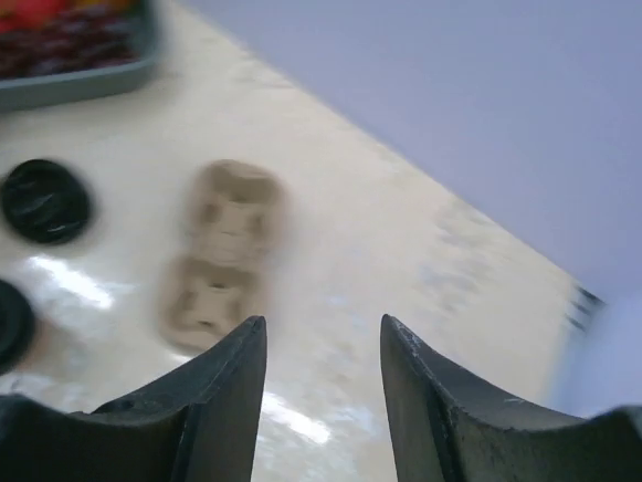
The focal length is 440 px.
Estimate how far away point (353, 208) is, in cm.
59.6
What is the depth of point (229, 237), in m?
0.472
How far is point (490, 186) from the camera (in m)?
0.614
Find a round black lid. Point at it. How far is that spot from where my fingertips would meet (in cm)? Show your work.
Where the fingertips would meet: at (321, 324), depth ≈ 14.9 cm
Round black lid: at (45, 203), depth ≈ 45.9 cm
Forward = object depth - fingertip depth = 45.9 - 14.9 = 31.0 cm
Right of the fingertips ≈ -29.7 cm
Down from the fingertips ≈ -9.1 cm
Straight-line distance = √(forward² + right² + down²) = √(31.0² + (-29.7)² + (-9.1)²) = 43.9 cm
